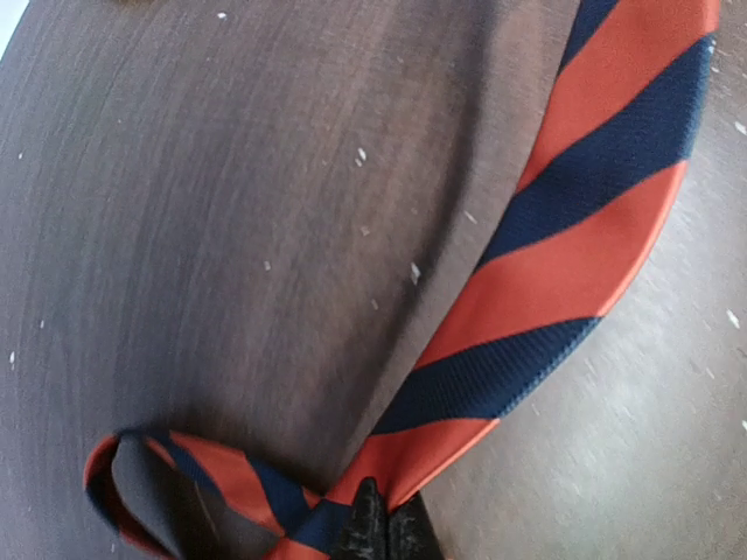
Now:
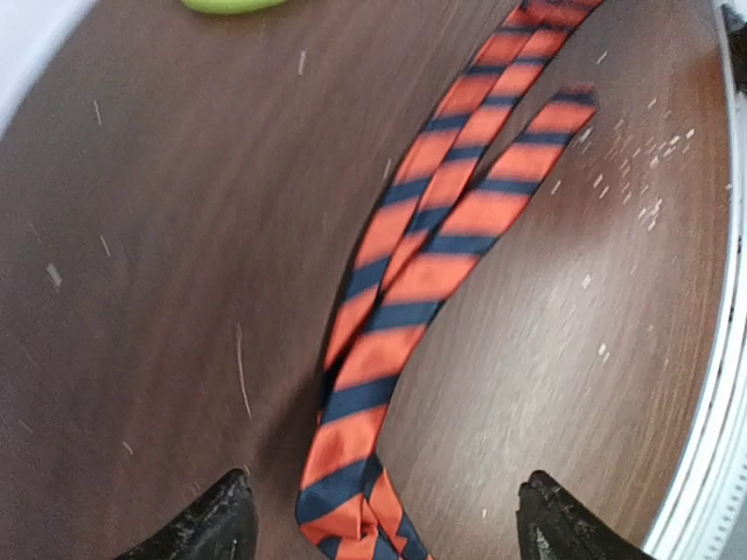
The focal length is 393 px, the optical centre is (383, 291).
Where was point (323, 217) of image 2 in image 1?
[262, 265]
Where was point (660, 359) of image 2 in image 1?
out of view
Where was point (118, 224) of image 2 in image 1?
[49, 297]
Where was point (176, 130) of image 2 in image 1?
[86, 163]
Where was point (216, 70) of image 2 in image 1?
[123, 69]
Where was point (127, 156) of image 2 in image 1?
[47, 209]
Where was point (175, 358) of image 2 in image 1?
[126, 462]
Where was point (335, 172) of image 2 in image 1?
[273, 184]
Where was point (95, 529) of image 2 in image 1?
out of view
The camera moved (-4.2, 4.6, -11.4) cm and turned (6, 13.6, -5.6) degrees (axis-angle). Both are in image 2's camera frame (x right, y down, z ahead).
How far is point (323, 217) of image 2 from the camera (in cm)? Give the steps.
Match in image 1: (262, 265)
Lens distortion: small
Without the rotation = (262, 265) rotated by (-6, -13.6, 5.6) degrees = (152, 288)
Disparity in x = 152 - 323 = -171 px
Pixels from centre = 152 - 383 = -231 px
Depth = (focal length · move right - pixels from centre · move ahead) / disparity = (393 · (-4.2) - (-231) · (-11.4)) / (-171) = (-1650.6 - 2633.4) / (-171) = -4284 / (-171) = 25.1 cm
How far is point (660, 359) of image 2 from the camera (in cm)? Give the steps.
Match in image 1: out of view, so can't triangulate
Depth by eye ≈ 25.7 cm
